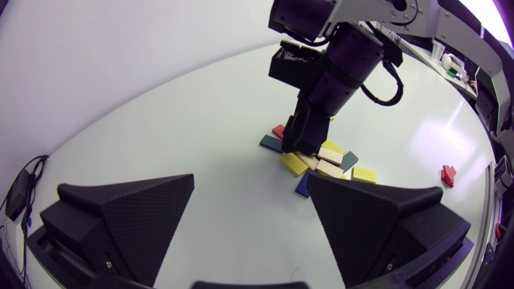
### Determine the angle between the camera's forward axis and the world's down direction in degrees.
40 deg

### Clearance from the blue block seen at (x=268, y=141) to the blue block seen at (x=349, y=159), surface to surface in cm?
9.5 cm

